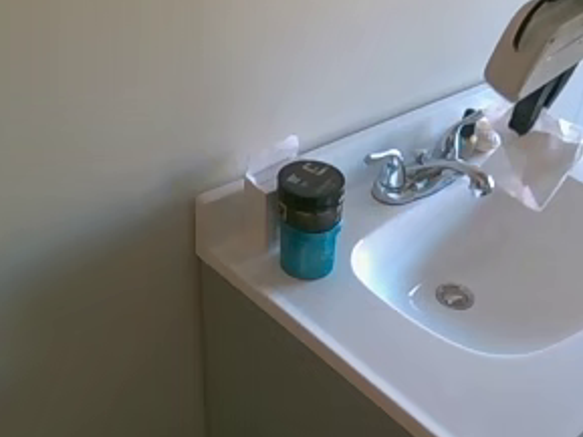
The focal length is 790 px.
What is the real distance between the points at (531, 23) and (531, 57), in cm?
2.6
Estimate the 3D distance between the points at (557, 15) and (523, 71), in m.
0.05
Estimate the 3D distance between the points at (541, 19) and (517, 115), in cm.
16.4
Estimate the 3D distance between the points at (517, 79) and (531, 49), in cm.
2.7
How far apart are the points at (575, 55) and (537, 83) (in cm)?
5.1
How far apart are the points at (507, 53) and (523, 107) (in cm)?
13.3
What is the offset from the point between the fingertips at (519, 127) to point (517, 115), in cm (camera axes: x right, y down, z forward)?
-0.5, -0.7, -2.1
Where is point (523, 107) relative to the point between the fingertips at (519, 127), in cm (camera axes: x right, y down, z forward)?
-0.2, -1.1, -3.5
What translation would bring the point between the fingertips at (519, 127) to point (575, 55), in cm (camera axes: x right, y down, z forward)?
3.2, -3.8, -10.3
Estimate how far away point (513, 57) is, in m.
0.61
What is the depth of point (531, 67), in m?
0.61
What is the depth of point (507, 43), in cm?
60.4
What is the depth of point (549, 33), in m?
0.59
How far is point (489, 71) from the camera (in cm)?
62.6
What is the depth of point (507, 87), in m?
0.62
